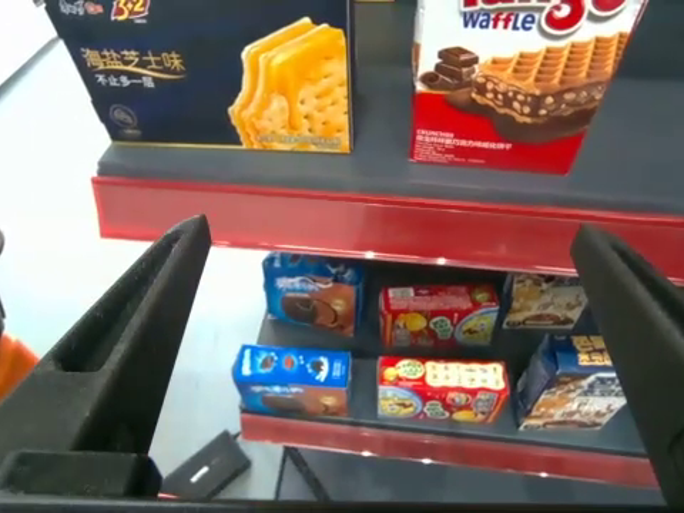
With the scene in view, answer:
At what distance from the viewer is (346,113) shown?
27.3cm

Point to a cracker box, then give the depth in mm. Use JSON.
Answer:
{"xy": [225, 71], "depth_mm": 262}

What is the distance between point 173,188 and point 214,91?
0.066 metres

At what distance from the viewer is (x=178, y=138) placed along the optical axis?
0.304m

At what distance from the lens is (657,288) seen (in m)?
0.094

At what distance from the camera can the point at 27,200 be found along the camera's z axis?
5.209ft

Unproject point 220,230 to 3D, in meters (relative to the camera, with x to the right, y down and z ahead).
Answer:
(-0.078, -0.017, 0.303)

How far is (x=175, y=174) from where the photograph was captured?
11.69 inches

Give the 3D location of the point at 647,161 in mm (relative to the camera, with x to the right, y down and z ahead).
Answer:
(193, -60, 287)

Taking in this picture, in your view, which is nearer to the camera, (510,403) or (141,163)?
(141,163)

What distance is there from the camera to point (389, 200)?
276 millimetres

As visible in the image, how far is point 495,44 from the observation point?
0.736 ft

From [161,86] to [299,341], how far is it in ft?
1.487

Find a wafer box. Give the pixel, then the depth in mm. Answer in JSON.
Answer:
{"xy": [525, 71], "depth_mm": 233}

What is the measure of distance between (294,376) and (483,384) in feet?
0.717

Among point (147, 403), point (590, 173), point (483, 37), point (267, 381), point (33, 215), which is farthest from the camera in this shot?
point (33, 215)

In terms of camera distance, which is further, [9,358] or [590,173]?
[9,358]

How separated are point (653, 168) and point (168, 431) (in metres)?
1.109

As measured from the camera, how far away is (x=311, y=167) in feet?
0.956
